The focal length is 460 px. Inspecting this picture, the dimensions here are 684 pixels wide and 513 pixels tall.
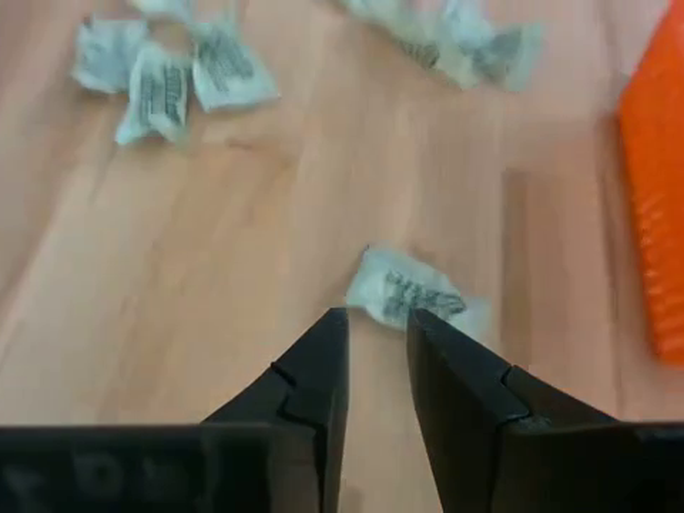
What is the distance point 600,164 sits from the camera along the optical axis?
8.03 inches

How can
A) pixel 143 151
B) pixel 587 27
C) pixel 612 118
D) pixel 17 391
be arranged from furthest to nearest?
1. pixel 587 27
2. pixel 612 118
3. pixel 143 151
4. pixel 17 391

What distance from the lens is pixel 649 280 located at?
17.6 cm

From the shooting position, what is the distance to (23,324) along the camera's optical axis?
16.1 cm

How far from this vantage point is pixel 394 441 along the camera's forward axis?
0.154 meters

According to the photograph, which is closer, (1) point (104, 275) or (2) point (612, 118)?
(1) point (104, 275)

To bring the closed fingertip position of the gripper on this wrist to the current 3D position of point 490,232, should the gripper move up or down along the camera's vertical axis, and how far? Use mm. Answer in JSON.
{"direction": "up", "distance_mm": 27}

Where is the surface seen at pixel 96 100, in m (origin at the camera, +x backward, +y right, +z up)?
(-0.201, -0.107, 0.068)

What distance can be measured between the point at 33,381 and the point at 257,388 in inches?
4.98

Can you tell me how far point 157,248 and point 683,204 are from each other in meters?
0.187

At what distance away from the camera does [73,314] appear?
16.4 cm

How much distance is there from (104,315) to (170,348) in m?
0.027

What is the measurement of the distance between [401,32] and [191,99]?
10.3 cm

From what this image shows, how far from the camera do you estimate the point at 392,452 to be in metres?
0.152

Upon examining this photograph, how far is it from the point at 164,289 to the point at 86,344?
3.1cm

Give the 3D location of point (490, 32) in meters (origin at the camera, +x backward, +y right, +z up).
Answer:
(-0.224, 0.073, 0.109)

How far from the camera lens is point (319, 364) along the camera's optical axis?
0.252 ft

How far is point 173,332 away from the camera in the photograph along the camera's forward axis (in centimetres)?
16.4

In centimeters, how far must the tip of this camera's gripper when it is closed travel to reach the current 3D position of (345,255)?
7.3

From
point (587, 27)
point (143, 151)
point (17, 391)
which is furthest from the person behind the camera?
point (587, 27)

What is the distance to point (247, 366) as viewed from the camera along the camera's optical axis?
160 mm

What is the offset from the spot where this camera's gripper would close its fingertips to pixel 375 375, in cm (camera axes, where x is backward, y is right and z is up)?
(-5.3, 0.1, -2.4)

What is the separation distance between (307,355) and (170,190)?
5.14 inches

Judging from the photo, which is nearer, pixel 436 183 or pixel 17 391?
pixel 17 391

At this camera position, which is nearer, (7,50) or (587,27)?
(7,50)

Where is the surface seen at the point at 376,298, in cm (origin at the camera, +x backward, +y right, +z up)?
(-16.9, 1.3, -1.5)

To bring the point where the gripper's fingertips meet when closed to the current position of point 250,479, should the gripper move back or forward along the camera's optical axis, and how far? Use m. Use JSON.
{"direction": "back", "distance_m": 0.072}
